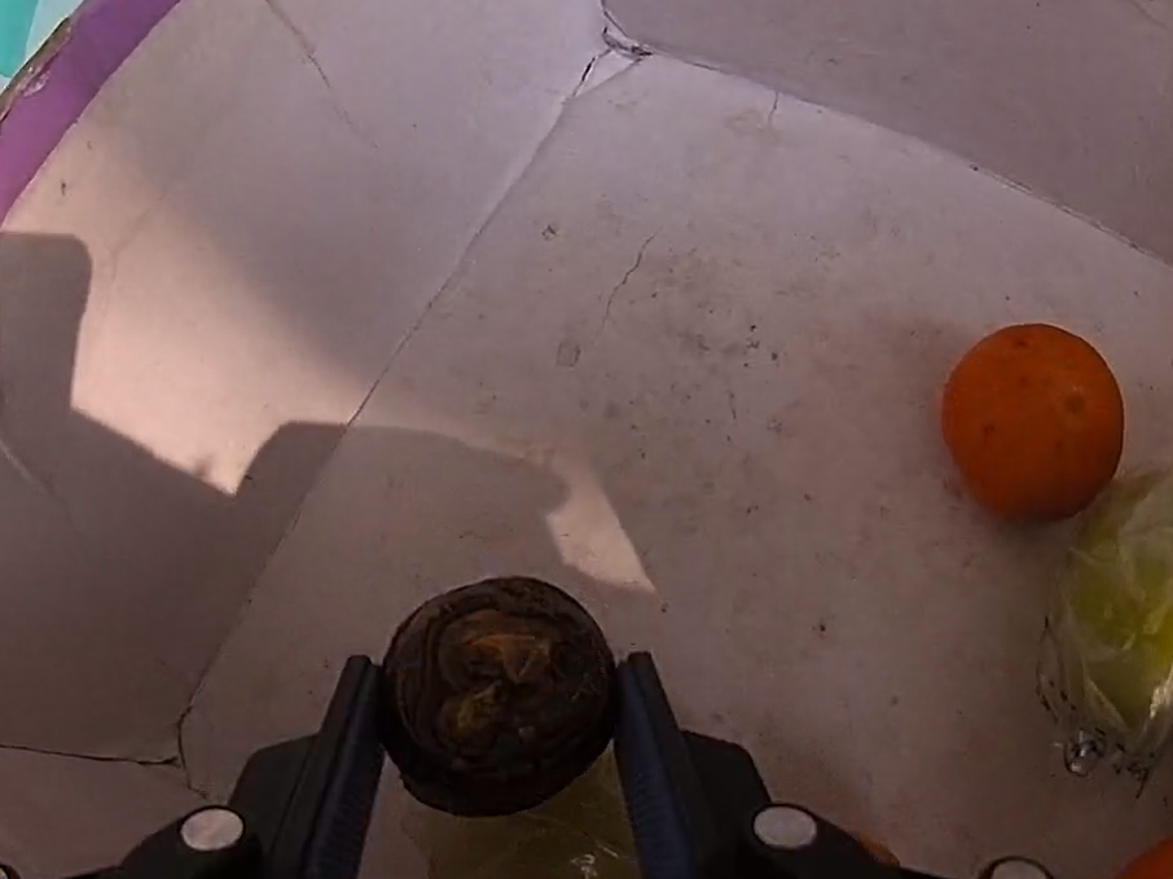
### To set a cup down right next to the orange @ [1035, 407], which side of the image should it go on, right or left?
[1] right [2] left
1

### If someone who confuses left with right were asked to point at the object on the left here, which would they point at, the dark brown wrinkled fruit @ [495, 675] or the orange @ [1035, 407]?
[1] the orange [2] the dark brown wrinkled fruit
1

